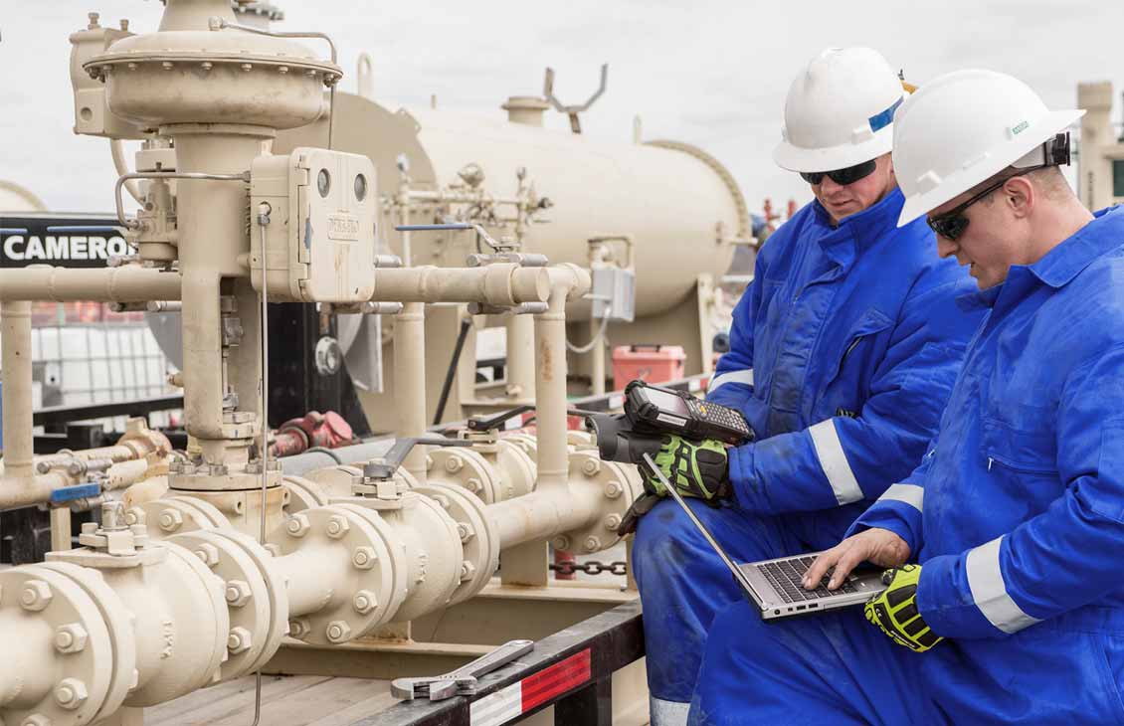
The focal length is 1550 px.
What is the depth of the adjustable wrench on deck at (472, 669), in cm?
297.1
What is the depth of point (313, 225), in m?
3.18
